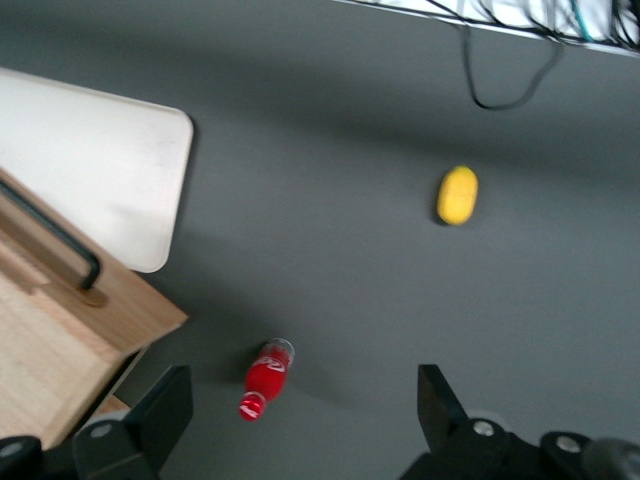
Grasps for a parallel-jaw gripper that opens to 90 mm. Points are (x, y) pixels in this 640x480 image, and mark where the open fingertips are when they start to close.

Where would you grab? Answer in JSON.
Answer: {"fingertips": [[432, 190], [476, 200]]}

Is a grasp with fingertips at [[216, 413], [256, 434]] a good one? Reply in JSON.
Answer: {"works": false, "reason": "misses"}

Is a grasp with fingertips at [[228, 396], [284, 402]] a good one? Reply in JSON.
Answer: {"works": true}

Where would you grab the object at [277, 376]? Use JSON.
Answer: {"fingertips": [[238, 382], [277, 406]]}

